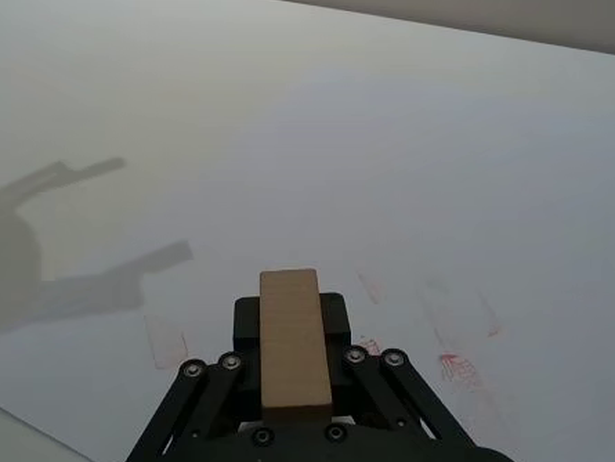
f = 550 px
I'd like to know the width of the stamp @ (293, 340). Measure in cm. Number only.
1.7

what is distance of the stamp @ (293, 340) to the camera
Measure in cm. Number only.
14.6

